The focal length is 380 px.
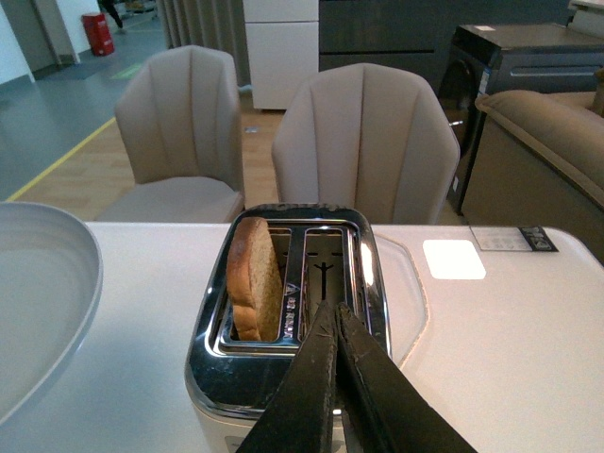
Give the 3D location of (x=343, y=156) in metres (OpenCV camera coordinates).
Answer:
(0.123, -0.219, 1.105)

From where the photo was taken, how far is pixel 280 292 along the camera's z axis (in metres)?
0.377

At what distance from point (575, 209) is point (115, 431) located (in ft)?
4.307

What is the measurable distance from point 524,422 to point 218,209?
1.081 m

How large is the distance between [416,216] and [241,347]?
0.921 meters

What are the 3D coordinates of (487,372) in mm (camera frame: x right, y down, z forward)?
(235, 179, 471)

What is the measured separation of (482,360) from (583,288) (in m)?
0.246

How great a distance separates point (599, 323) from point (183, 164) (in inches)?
53.84

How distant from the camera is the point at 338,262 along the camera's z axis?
0.419 meters

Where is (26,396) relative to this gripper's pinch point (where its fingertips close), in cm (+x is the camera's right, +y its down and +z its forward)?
(-13.3, 5.3, 6.9)

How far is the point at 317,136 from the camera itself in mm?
1070

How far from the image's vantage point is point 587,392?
0.451 meters

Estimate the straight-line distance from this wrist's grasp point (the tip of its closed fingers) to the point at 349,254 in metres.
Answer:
0.261

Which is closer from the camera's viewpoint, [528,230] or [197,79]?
[528,230]

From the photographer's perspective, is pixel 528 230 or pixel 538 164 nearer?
pixel 528 230

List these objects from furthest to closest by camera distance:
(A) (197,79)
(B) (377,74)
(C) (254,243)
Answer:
(A) (197,79) → (B) (377,74) → (C) (254,243)

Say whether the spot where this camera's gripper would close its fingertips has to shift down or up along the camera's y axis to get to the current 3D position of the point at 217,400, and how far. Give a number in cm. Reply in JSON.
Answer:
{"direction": "down", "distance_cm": 8.8}

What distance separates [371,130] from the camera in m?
1.072

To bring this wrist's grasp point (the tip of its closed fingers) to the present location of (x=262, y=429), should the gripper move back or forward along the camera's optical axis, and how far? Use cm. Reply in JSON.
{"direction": "back", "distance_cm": 4.1}

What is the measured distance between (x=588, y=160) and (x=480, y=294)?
31.50 inches

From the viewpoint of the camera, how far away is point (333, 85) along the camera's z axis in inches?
41.00

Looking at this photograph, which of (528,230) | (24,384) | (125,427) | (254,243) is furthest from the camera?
(528,230)

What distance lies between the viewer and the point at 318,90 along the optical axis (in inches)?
40.96

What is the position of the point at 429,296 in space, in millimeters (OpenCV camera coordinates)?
(196, 101, 574)

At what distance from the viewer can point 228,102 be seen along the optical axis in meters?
1.282

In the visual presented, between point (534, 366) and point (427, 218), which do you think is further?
point (427, 218)

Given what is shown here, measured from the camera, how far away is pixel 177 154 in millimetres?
1458
